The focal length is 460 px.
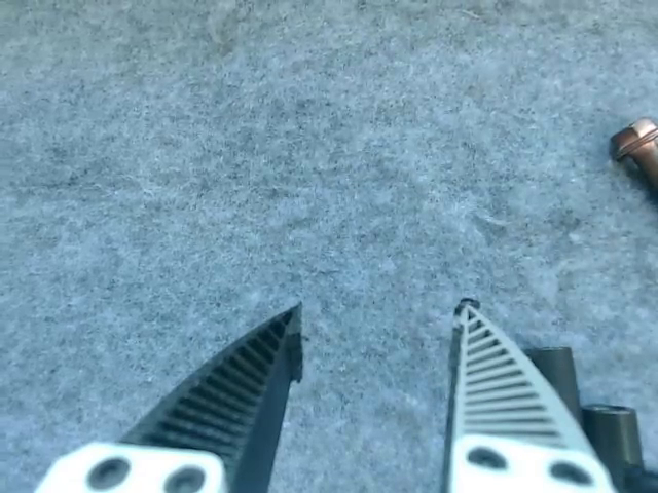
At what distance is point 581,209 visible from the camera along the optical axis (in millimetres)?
188

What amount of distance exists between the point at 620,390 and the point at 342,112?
15.6 cm

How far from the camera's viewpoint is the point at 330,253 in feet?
0.633

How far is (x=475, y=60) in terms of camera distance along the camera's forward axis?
0.207 m

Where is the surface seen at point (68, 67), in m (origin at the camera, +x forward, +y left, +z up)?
(0.229, 0.129, 0.088)

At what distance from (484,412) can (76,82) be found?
0.768ft

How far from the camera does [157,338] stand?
0.192 metres

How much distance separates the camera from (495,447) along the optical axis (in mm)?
77

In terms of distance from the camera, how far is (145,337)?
193 millimetres

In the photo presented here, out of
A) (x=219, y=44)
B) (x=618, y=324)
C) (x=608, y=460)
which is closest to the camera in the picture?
(x=608, y=460)

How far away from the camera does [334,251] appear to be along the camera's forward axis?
19.3cm

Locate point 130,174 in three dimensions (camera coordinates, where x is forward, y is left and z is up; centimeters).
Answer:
(21.1, 9.1, 3.3)

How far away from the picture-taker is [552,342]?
0.583 feet

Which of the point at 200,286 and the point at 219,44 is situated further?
the point at 219,44

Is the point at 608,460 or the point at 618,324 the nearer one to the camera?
the point at 608,460

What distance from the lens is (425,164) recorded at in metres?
0.198

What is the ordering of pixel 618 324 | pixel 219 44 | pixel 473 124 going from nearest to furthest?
pixel 618 324 < pixel 473 124 < pixel 219 44

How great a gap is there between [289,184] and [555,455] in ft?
0.495

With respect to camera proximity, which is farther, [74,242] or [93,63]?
[93,63]

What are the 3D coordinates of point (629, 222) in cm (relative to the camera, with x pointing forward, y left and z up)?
(18.5, -12.0, 1.0)

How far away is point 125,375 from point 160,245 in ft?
0.181

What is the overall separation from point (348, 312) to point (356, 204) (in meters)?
0.046

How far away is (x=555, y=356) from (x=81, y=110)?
0.231m
